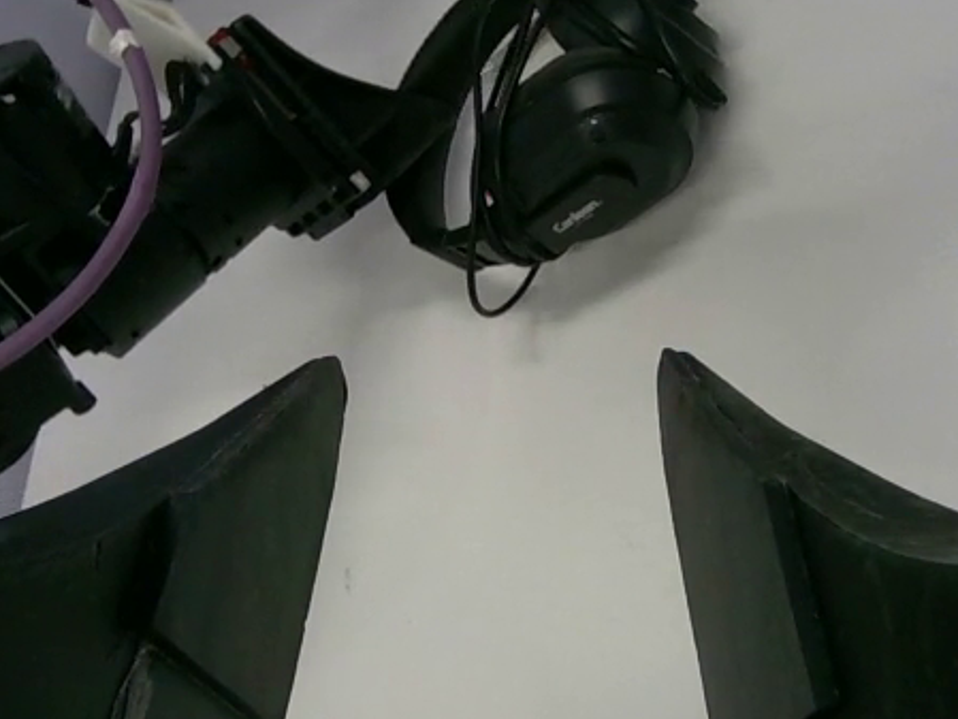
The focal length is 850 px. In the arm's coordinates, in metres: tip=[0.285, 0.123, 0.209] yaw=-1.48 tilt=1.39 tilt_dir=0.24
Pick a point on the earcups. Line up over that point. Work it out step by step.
Earcups: at (589, 144)
Spot straight below the gripper: (873, 514)
Gap right in the picture ≈ -0.057 m
Gap up in the picture ≈ 0.135 m
Picture right, in the arm's axes = (cos(yaw), sin(yaw)) = (cos(-1.48), sin(-1.48)) = (0.091, -0.996)
Picture up, in the arm's axes = (-sin(yaw), cos(yaw)) = (0.996, 0.091)
Move = gap right × picture right + gap up × picture up = -0.057 × (0.091, -0.996) + 0.135 × (0.996, 0.091) = (0.129, 0.069) m
New position = tip + move = (0.285, 0.123) + (0.129, 0.069) = (0.414, 0.192) m
Length of the move = √(0.129² + 0.069²) = 0.146 m
Already lined up (within 0.02 m)? 0.146 ≥ 0.02, so no
